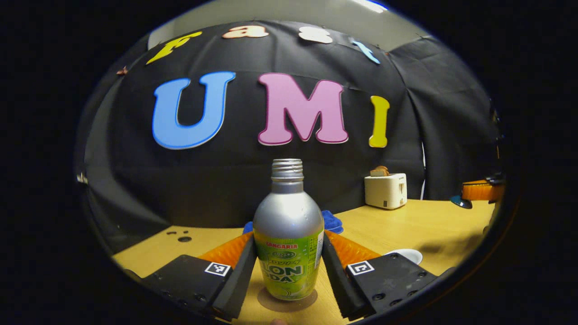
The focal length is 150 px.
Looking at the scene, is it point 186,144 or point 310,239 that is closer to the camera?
point 310,239

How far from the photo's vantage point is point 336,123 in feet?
1.47

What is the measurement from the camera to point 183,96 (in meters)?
0.31

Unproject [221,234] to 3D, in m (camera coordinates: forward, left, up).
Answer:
(0.326, 0.185, -0.217)

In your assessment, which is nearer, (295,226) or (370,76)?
(295,226)

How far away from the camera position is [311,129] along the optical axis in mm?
419

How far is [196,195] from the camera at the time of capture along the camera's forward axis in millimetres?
351

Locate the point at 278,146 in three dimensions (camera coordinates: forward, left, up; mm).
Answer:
(402, 26, 62)

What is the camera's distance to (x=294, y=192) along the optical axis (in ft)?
0.35

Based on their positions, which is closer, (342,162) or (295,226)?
(295,226)

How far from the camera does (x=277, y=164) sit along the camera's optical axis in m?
0.11

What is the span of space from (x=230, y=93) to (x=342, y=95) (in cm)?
38.7

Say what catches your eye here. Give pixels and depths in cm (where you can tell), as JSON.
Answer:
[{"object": "round brown coaster", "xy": [287, 305]}, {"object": "white saucer-like disc", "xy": [409, 254]}, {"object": "green label", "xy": [288, 244], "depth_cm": 8.8}]

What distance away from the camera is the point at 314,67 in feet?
1.37

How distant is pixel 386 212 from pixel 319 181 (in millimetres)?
276

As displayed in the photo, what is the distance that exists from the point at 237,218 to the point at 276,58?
628 millimetres

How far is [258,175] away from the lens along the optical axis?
1.298 ft

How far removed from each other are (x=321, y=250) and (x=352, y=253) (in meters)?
0.03
